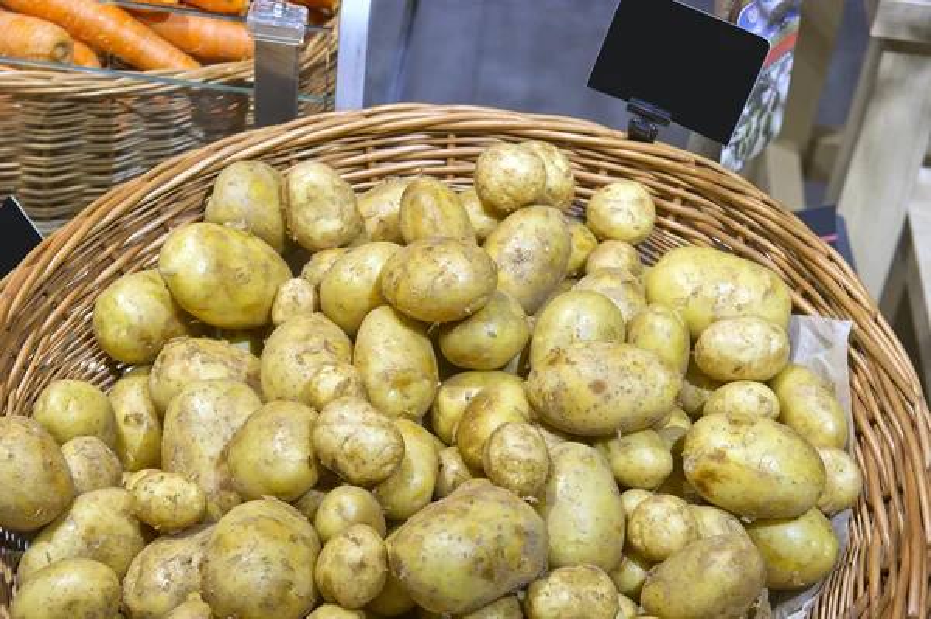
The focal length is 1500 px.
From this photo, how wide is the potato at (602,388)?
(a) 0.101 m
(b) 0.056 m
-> (b) 0.056 m
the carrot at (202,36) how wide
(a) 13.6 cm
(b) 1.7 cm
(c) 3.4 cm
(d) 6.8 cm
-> (c) 3.4 cm
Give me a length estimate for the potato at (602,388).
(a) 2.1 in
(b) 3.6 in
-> (b) 3.6 in
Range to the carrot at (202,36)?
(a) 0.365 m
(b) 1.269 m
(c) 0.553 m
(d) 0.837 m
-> (b) 1.269 m
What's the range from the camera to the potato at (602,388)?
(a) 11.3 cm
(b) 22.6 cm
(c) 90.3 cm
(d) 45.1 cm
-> (c) 90.3 cm
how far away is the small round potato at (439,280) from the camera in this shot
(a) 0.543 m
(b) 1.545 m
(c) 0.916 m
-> (c) 0.916 m
